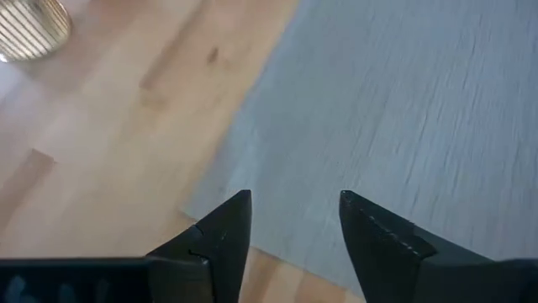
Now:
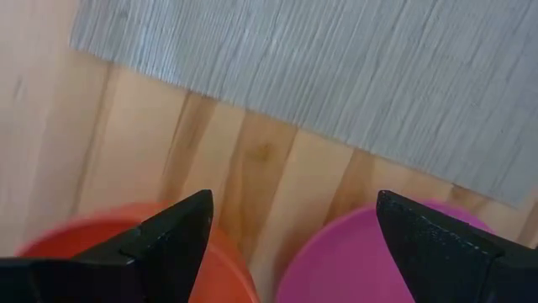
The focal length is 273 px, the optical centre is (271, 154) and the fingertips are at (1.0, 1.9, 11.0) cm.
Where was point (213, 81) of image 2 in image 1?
[280, 244]
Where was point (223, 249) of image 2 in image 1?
out of view
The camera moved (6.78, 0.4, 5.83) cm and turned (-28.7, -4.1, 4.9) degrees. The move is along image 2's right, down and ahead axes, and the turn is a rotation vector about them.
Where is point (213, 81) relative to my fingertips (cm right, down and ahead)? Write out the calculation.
Same point in image 1: (280, 244)
Lens distortion: small
Without the rotation = (280, 244) rotated by (28.7, 4.1, -4.9) degrees = (301, 102)
Shift in x = 301 − 213 = 88 px
Pixels from centre = 301 − 271 = 30 px
Depth = (focal length × move right − pixels from centre × move ahead) / shift = (273 × 6.78 − 30 × 5.83) / 88 = (1850.94 − 174.9) / 88 = 1676.04 / 88 = 19.0 cm
Right of the camera = (x − centre x) × depth / focal length = (213 − 271) × 19.0 / 273 = -4.0 cm
Down from the camera = (y − centre y) × depth / focal length = (81 − 154) × 19.0 / 273 = -5.1 cm
Offset = (right, down, depth) − fingertips = (-4.0, -5.1, 19.0) − (1.0, 1.9, 11.0) = (-5.0, -7.0, 8.0) cm
Is that point where the fingertips would close? no
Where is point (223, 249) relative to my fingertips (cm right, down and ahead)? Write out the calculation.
Same point in image 1: out of view, so can't triangulate
Depth ≈ 17.1 cm
Right of the camera = (x − centre x) × depth / focal length = (223 − 271) × 17.1 / 273 = -3.0 cm
Down from the camera = (y − centre y) × depth / focal length = (249 − 154) × 17.1 / 273 = 6.0 cm
Offset = (right, down, depth) − fingertips = (-3.0, 6.0, 17.1) − (1.0, 1.9, 11.0) = (-4.0, 4.1, 6.1) cm
Is that point where the fingertips would close? no
